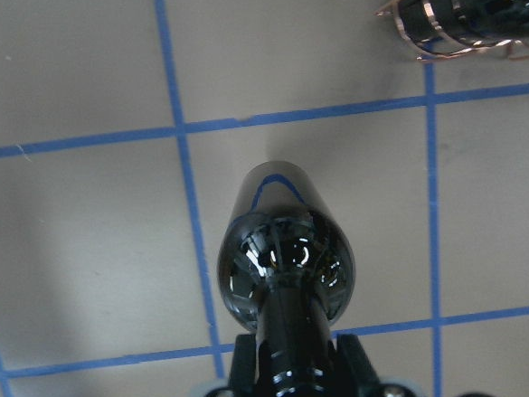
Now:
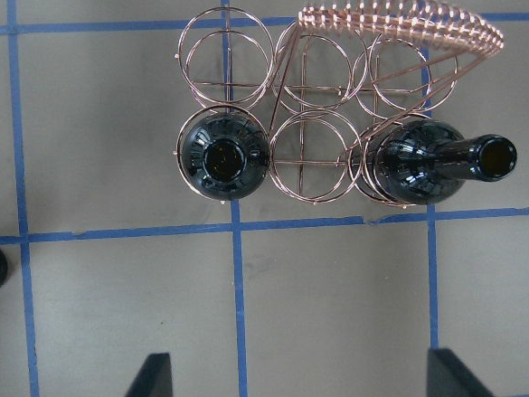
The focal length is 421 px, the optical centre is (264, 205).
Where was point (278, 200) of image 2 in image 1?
[480, 63]
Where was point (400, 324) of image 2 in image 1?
out of view
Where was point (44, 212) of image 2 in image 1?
[202, 96]
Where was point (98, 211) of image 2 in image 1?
[265, 90]
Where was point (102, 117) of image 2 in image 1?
out of view
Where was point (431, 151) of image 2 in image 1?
out of view
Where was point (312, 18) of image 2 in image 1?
out of view
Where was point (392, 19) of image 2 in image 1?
out of view
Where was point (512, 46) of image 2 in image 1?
out of view
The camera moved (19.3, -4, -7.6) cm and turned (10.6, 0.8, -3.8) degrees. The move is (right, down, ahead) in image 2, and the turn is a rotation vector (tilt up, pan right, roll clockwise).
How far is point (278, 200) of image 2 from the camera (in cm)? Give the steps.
Same point in image 1: (480, 63)
Lens distortion: small
Without the rotation = (480, 63) rotated by (-10.6, -0.8, 3.8) degrees = (470, 160)
Disparity in x = 470 - 278 = 192 px
Pixels from centre = 470 - 264 = 206 px
Depth = (focal length * move right - pixels from centre * move ahead) / disparity = (421 * 19.3 - 206 * (-7.6)) / 192 = (8125.3 - (-1565.6)) / 192 = 9690.9 / 192 = 50.5 cm
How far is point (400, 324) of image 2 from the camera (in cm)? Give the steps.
Same point in image 1: out of view, so can't triangulate
Depth by eye ≈ 51.6 cm
